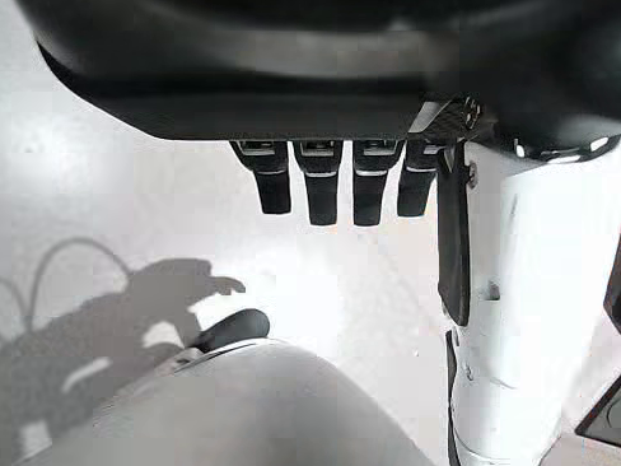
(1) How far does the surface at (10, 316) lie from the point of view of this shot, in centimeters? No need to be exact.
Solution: roughly 44 cm
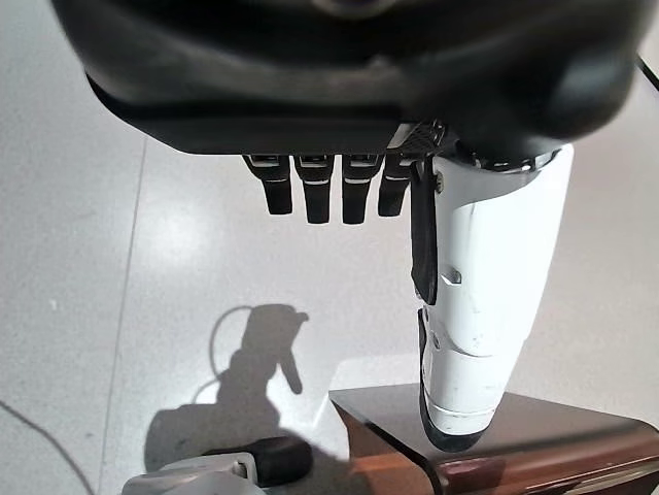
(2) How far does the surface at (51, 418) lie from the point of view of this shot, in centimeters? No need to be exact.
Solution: roughly 48 cm
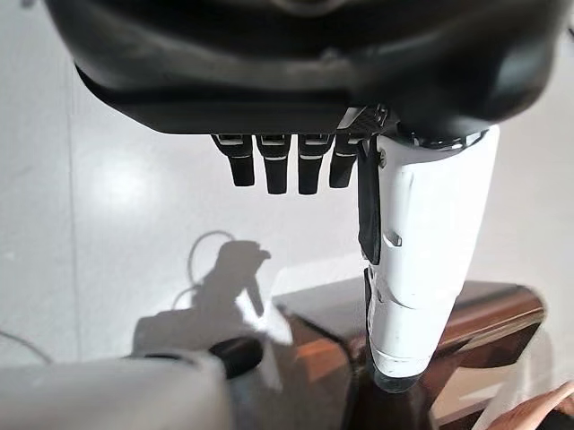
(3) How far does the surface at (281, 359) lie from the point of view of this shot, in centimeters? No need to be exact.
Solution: roughly 58 cm
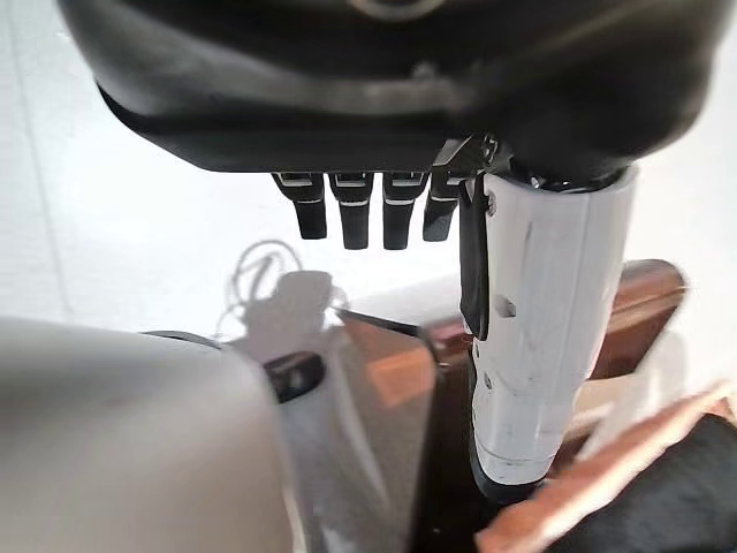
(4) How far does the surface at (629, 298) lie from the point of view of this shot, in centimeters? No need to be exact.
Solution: roughly 33 cm
